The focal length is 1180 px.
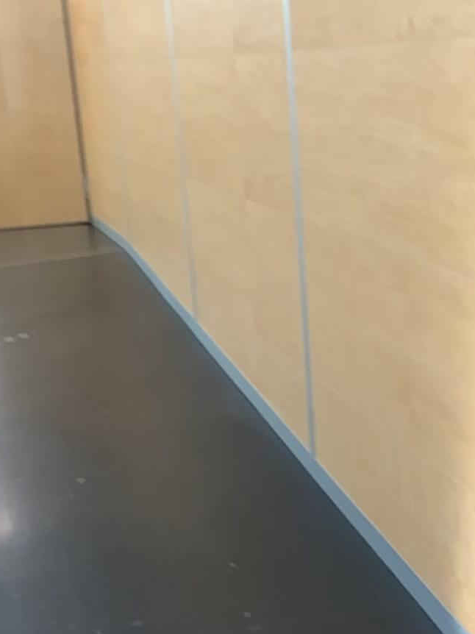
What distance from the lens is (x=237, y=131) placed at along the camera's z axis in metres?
4.20

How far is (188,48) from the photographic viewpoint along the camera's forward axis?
15.1ft

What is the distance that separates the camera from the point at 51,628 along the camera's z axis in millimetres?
3049

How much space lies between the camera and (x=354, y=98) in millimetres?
3109

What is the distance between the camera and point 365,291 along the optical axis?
126 inches

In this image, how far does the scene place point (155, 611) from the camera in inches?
122

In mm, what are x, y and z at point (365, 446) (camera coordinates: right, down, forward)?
(356, 362, 3336)

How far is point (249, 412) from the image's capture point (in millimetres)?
4476

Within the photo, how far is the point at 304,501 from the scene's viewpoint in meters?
3.73

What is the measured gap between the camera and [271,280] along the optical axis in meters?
3.99
